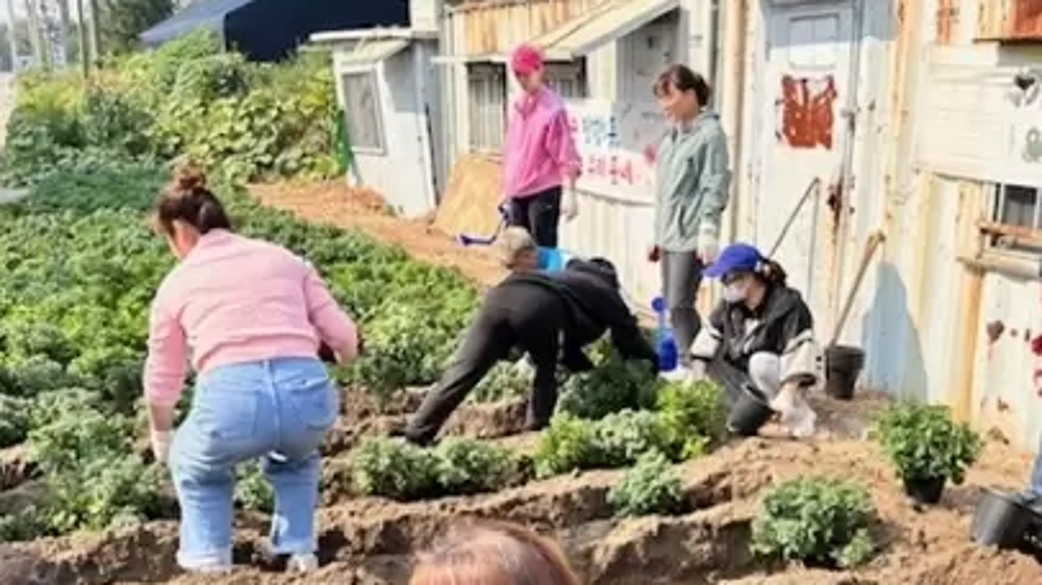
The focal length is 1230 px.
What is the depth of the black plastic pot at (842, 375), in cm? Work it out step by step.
Edges: (844, 344), (844, 400)
Actual span ≈ 36.7 cm
Span in the image = 400 − 344 = 56 px
Distance = focal length × actual span / span in the image = 1230 × 36.7 / 56 = 806.1 cm
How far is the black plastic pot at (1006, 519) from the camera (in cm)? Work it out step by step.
Edges: (972, 519), (1034, 519)
Actual span ≈ 26.0 cm
Span in the image = 1034 − 972 = 62 px
Distance = focal length × actual span / span in the image = 1230 × 26.0 / 62 = 515.8 cm
